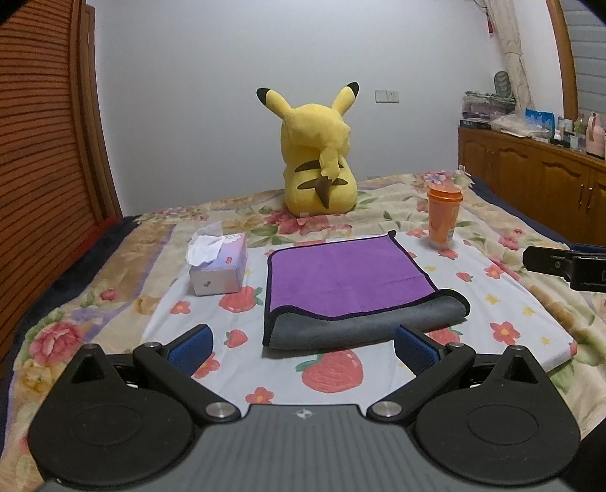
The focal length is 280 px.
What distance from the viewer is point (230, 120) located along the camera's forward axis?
156.4 cm

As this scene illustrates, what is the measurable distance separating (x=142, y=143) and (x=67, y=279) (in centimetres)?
140.3

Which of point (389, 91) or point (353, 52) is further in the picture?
point (389, 91)

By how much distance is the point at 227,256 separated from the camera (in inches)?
19.78

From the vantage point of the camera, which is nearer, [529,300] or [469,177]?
[529,300]

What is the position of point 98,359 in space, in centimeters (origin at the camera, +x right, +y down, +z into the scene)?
(-6.9, 3.3, 7.1)

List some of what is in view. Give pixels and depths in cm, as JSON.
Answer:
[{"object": "orange cup", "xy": [443, 219], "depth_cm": 54.8}, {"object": "bed", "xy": [503, 314], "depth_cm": 36.7}]

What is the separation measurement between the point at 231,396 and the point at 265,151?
64.69 inches

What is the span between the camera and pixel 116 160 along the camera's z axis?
5.071 ft

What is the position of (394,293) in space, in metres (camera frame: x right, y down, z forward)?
(0.147, 0.052, 0.451)

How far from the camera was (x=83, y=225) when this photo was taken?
0.698m

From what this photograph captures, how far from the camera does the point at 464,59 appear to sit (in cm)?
142.8

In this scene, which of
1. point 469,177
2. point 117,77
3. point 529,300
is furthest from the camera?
point 117,77

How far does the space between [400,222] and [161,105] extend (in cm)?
164.1

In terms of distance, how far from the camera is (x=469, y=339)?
33.8cm

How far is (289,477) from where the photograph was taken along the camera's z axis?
0.129 ft

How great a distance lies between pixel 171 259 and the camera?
26.44 inches

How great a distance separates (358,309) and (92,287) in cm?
59.2
